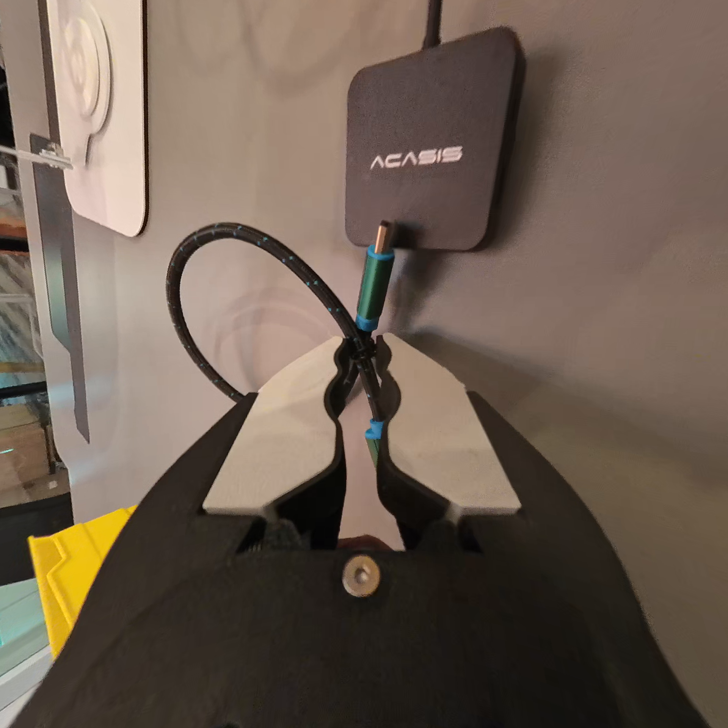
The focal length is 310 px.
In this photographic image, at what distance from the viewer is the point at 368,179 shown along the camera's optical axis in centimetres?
12.2

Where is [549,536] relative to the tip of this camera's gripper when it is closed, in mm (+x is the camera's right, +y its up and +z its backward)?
(35, -43, 85)

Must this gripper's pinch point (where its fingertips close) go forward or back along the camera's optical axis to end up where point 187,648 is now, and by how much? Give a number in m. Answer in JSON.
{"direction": "back", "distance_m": 0.101}

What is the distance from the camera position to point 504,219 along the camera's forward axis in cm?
11.2

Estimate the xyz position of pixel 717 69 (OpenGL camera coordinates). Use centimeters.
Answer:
(9.2, 7.6, -7.9)

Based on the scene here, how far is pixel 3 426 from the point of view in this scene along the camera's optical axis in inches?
103.80

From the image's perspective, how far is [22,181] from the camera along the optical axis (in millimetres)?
404

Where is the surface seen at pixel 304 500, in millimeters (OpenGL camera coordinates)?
(-13, -30, -67)

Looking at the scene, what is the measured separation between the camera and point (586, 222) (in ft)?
0.33

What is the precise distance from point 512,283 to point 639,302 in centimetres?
3.7

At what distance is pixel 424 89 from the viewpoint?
10.3 centimetres

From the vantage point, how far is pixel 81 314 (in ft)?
1.22

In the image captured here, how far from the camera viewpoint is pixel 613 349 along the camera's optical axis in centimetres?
10.1

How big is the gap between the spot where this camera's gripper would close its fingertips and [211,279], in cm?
13.9

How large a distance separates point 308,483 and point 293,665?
0.098ft

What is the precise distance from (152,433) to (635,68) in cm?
41.0

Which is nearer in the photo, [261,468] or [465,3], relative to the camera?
[261,468]

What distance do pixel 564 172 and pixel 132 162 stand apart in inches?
11.66

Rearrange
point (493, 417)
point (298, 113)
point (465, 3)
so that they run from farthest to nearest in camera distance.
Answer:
point (298, 113) → point (465, 3) → point (493, 417)

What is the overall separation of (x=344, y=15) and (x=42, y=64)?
38.7cm

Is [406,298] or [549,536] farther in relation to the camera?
[406,298]

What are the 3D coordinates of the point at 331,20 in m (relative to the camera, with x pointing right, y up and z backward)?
(-0.014, 0.150, -0.133)

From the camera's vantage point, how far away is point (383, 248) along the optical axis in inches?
4.50

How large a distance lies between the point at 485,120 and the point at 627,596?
12.4cm

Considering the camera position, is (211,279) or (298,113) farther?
(211,279)

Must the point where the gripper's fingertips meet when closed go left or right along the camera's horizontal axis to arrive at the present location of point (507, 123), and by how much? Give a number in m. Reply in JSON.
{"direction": "right", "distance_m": 0.044}

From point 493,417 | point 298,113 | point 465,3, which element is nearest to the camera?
point 493,417
